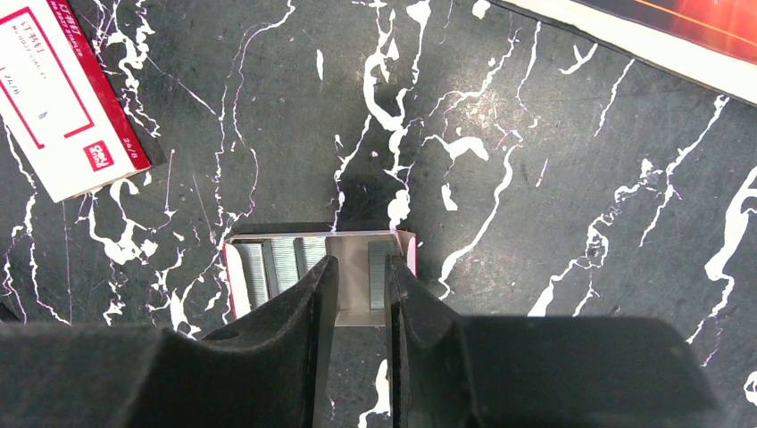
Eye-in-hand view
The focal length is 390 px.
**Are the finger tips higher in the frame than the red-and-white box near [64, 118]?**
no

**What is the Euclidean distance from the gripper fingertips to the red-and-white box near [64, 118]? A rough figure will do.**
12 centimeters

